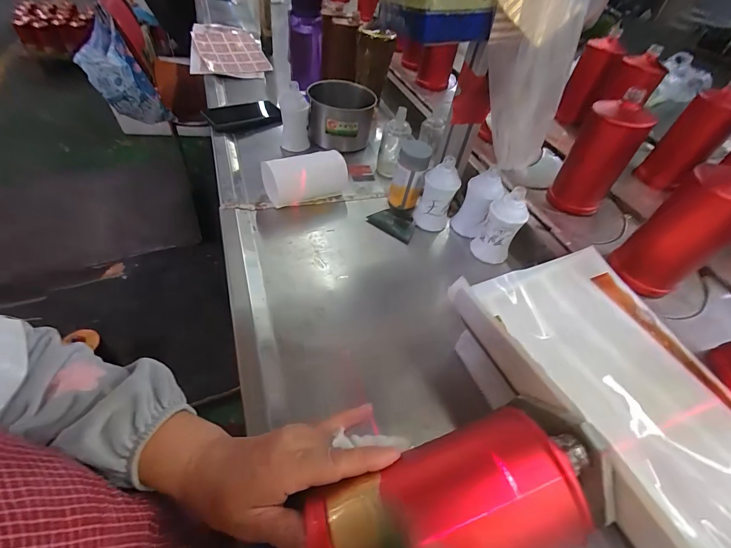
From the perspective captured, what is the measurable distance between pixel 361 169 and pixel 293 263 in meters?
0.28

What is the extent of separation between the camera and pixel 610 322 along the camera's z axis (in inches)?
16.58

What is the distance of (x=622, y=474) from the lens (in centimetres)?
23.9

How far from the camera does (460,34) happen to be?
39.3cm

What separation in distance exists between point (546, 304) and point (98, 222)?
1826 millimetres

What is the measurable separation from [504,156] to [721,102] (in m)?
0.46

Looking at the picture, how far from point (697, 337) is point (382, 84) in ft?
2.56

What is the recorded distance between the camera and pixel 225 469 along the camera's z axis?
0.801ft

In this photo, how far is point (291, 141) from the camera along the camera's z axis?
28.21 inches

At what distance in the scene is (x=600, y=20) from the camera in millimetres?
1571

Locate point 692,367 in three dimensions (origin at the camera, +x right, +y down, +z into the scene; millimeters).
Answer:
(368, 105, 393)

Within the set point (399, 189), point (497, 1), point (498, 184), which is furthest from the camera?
point (399, 189)

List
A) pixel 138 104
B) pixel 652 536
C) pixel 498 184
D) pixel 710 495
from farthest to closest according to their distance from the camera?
pixel 138 104 > pixel 498 184 > pixel 710 495 > pixel 652 536

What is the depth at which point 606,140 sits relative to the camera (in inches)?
20.44

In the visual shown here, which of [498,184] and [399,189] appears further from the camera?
[399,189]

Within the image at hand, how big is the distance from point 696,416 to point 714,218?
0.774 ft

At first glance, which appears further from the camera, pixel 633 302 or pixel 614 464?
pixel 633 302

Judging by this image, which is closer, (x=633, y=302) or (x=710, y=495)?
(x=710, y=495)

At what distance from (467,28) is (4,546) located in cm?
53.5

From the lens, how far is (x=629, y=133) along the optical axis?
0.51 m

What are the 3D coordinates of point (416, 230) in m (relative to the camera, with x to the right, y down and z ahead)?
(0.087, -0.074, 0.593)

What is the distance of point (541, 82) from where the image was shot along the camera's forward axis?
418 millimetres

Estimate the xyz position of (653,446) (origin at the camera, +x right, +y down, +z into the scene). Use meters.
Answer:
(0.270, 0.162, 0.327)
